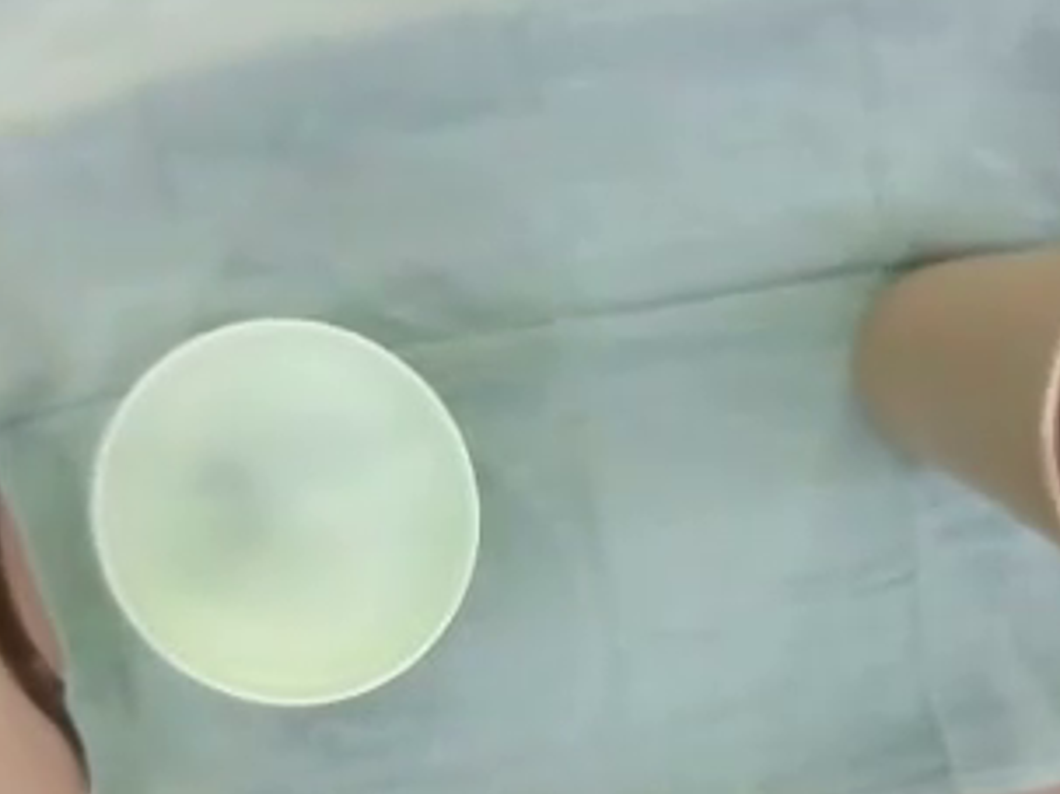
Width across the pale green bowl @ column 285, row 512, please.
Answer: Just about 123 mm.
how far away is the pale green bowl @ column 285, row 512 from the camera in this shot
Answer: The camera is 406 mm from the pale green bowl @ column 285, row 512.
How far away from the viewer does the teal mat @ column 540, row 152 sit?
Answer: 389 mm.
